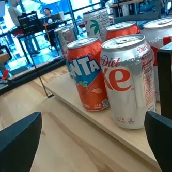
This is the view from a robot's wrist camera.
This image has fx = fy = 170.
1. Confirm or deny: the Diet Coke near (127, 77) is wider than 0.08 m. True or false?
false
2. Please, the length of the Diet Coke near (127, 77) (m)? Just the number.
0.131
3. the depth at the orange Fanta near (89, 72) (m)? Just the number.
0.273
